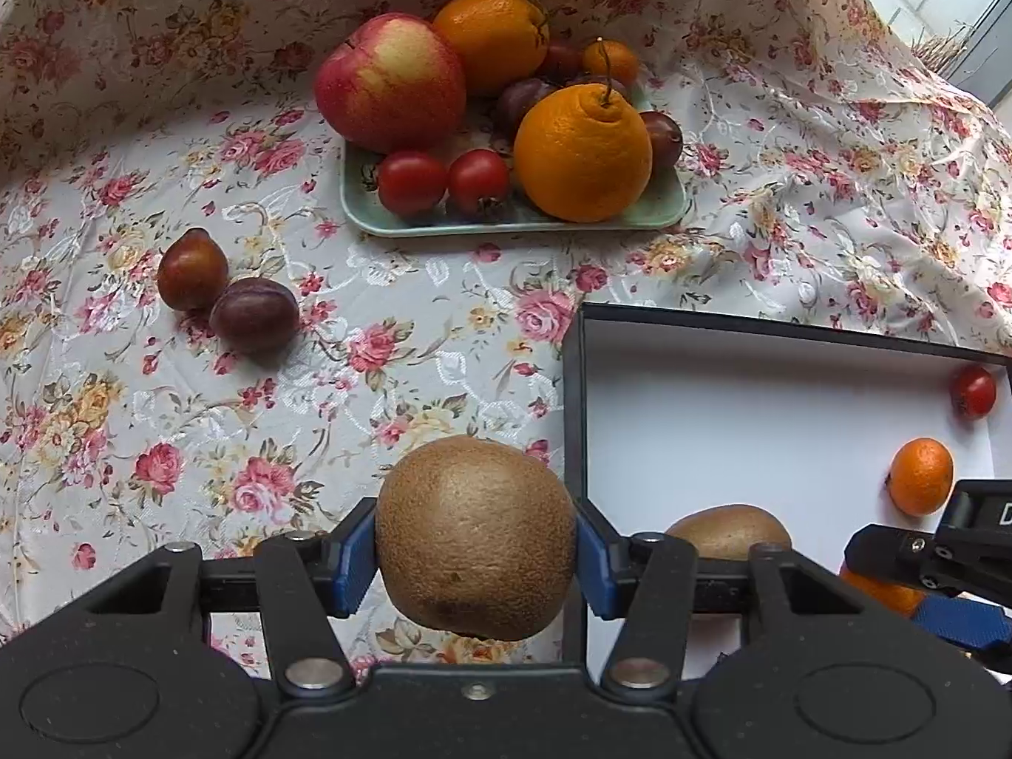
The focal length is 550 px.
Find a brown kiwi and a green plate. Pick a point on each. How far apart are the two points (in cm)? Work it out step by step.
Brown kiwi: at (476, 545), depth ≈ 11.5 cm
Green plate: at (665, 202), depth ≈ 28.4 cm
Difference across the image ≈ 17.0 cm
Depth difference = 28.4 − 11.5 = 16.9 cm
Total distance = √(difference across the image² + depth difference²) = √(17.0² + 16.9²) = 24.0 cm
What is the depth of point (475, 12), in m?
0.248
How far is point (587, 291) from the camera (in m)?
0.265
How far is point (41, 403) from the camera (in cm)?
22.0
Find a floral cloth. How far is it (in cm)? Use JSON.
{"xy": [98, 72], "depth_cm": 24.8}
